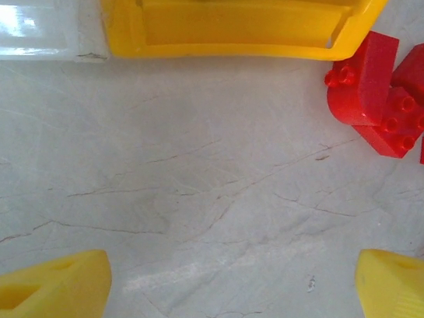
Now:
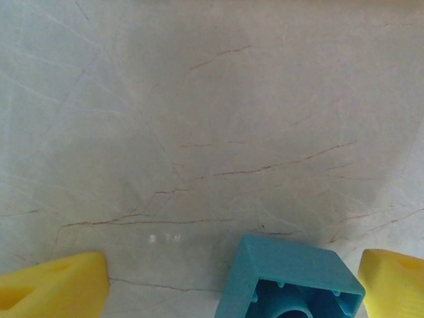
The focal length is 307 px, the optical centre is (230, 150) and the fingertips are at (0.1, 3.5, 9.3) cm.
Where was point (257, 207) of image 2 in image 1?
[172, 180]
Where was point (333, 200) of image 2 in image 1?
[215, 173]
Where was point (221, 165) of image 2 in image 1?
[149, 157]
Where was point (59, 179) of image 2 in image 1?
[64, 171]
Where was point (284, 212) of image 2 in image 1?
[188, 181]
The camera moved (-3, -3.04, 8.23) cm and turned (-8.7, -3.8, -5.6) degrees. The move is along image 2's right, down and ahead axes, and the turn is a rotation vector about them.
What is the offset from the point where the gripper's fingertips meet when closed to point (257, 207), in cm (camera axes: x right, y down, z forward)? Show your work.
Match in image 1: (172, 180)
Lens distortion: small
With the camera's turn undone = (172, 180) rotated by (8.7, 3.8, 5.6) degrees = (193, 129)
Shift in y = 129 - 207 = -78 px
Pixels from centre = 129 - 150 = -21 px
Depth = (focal length * move down - pixels from centre * move ahead) / shift = (307 * (-3.04) - (-21) * 8.23) / (-78) = (-933.28 - (-172.83)) / (-78) = -760.45 / (-78) = 9.7 cm
Right of the camera = (x - centre x) * depth / focal length = (257 - 230) * 9.7 / 307 = 0.9 cm
Down from the camera = (y - centre y) * depth / focal length = (207 - 150) * 9.7 / 307 = 1.8 cm
From the fingertips = (right, down, depth) - fingertips = (0.9, 1.8, 9.7) - (0.1, 3.5, 9.3) = (0.8, -1.7, 0.4) cm
Between the fingers? maybe
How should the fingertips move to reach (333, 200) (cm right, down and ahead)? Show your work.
Match in image 1: (215, 173)
Lens distortion: small
With the camera's turn undone = (215, 173) rotated by (8.7, 3.8, 5.6) degrees = (235, 126)
Shift in x = 235 - 333 = -98 px
Pixels from centre = 235 - 230 = 5 px
Depth = (focal length * move right - pixels from centre * move ahead) / shift = (307 * (-3) - 5 * 8.23) / (-98) = (-921 - 41.15) / (-98) = -962.15 / (-98) = 9.8 cm
Right of the camera = (x - centre x) * depth / focal length = (333 - 230) * 9.8 / 307 = 3.3 cm
Down from the camera = (y - centre y) * depth / focal length = (200 - 150) * 9.8 / 307 = 1.6 cm
From the fingertips = (right, down, depth) - fingertips = (3.3, 1.6, 9.8) - (0.1, 3.5, 9.3) = (3.2, -1.9, 0.5) cm
Between the fingers? maybe
